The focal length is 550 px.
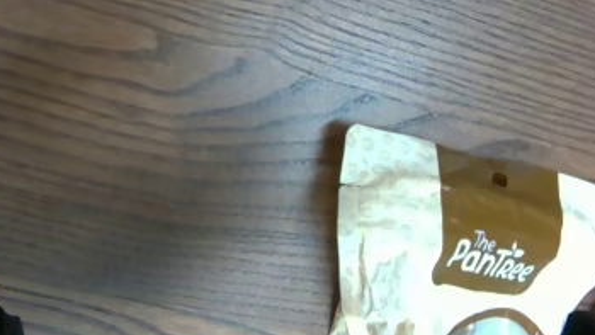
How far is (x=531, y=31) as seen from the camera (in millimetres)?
270

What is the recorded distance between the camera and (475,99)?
0.270m

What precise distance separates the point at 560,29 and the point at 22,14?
0.251 m

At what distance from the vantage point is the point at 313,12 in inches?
9.86

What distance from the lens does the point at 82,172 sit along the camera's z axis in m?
0.244

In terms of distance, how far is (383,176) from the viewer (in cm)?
23.9

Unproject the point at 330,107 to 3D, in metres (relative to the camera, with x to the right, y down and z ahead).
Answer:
(0.015, -0.028, 0.259)

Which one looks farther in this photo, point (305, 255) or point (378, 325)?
point (305, 255)

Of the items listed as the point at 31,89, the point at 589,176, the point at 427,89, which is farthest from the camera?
the point at 589,176

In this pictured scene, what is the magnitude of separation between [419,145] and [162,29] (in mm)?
126

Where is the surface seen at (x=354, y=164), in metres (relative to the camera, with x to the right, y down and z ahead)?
(0.024, -0.002, 0.238)

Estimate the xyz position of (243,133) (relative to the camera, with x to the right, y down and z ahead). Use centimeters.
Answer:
(-2.5, -1.6, 25.3)

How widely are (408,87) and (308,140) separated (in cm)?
5.4

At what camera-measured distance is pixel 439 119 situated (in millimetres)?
269

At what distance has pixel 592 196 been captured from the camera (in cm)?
28.2

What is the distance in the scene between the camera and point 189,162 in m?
0.251

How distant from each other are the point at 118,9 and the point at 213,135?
0.069 meters

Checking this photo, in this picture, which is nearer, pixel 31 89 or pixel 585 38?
pixel 31 89

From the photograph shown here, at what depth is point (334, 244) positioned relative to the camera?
269 millimetres

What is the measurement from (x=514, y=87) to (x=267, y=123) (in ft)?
0.404

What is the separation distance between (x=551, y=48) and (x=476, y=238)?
0.351ft

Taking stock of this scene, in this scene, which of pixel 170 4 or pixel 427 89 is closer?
pixel 170 4

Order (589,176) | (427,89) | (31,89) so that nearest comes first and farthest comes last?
(31,89) < (427,89) < (589,176)
